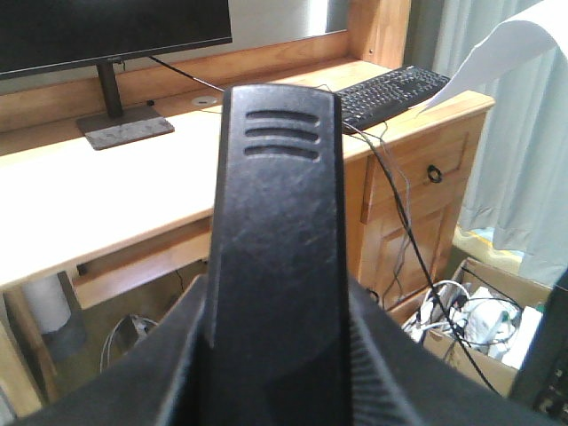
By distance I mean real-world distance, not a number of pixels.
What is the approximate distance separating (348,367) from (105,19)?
2.962 feet

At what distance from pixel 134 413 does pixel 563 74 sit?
1616 millimetres

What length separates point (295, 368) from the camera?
0.088 m

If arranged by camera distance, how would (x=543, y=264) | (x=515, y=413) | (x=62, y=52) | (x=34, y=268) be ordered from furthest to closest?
(x=543, y=264), (x=62, y=52), (x=34, y=268), (x=515, y=413)

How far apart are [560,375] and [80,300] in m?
0.850

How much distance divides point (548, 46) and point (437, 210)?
98.6cm

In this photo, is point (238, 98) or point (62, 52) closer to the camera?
point (238, 98)

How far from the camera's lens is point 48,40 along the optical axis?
2.635 feet

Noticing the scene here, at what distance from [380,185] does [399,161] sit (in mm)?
70

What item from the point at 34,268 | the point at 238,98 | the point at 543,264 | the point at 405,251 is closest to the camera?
the point at 238,98

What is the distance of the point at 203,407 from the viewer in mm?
85

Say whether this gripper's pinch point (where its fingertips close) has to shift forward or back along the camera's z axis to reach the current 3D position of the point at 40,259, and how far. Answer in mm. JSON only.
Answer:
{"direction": "forward", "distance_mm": 487}

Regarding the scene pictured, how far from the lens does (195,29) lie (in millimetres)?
946

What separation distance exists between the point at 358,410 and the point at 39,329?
4.747 ft

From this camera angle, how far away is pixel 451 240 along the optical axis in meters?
1.368

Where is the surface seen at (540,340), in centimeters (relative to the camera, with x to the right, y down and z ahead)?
(49.1, 26.9, 80.1)

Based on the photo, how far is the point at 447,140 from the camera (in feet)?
3.554

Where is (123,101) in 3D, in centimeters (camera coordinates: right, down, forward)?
(-37.2, -23.1, 110.2)

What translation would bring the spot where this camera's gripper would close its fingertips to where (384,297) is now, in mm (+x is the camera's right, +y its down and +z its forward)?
(330, 276, 1162)

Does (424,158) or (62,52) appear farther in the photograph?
(424,158)

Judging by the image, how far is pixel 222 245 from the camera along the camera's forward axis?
0.097 metres

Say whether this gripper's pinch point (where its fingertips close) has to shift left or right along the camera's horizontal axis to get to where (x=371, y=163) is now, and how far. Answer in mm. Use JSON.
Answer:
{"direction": "right", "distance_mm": 220}

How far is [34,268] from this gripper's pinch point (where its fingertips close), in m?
0.578

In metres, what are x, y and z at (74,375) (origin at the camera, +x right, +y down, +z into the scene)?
(-0.586, 0.545, 1.312)

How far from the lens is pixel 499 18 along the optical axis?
1462 millimetres

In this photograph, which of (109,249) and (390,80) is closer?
(109,249)

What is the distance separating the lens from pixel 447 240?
4.413 feet
